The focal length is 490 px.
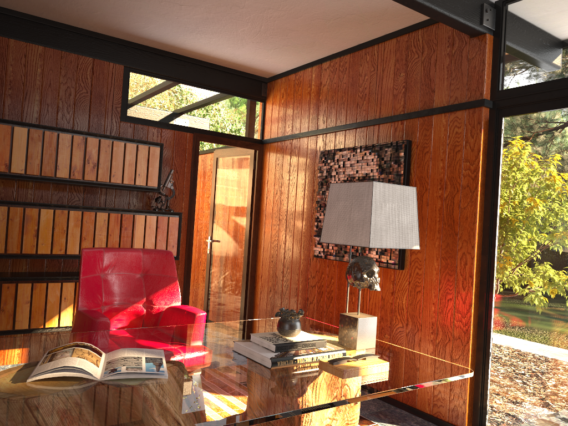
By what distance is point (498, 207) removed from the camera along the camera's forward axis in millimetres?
2865

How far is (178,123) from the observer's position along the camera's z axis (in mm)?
4336

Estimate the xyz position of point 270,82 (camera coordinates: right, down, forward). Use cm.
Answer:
(-13, -127, 480)

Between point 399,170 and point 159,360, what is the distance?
213cm

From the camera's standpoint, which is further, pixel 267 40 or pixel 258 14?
pixel 267 40

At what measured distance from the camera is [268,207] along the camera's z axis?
4688mm

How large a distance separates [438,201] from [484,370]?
104cm

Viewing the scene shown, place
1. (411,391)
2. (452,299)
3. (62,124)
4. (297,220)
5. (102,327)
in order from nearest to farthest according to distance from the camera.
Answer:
(102,327) → (452,299) → (411,391) → (62,124) → (297,220)

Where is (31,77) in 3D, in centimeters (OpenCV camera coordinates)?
(-186, -100, 364)

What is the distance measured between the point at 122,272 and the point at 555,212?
2481 mm

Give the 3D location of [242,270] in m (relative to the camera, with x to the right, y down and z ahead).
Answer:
(-0.42, 0.57, 4.88)

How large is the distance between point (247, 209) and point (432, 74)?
2.29 m

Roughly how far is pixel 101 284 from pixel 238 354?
127 cm

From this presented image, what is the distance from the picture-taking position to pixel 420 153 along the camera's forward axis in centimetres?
326

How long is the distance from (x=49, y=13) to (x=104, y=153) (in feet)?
3.51

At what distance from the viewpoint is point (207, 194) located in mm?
5740

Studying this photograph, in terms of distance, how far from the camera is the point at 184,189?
436 centimetres

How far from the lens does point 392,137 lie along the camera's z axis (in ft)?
11.4

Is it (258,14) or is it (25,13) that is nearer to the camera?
(258,14)

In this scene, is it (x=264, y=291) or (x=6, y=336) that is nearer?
(x=6, y=336)

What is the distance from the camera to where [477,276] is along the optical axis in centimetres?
290

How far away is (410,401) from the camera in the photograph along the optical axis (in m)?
3.19

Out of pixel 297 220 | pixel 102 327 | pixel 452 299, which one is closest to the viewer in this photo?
pixel 102 327
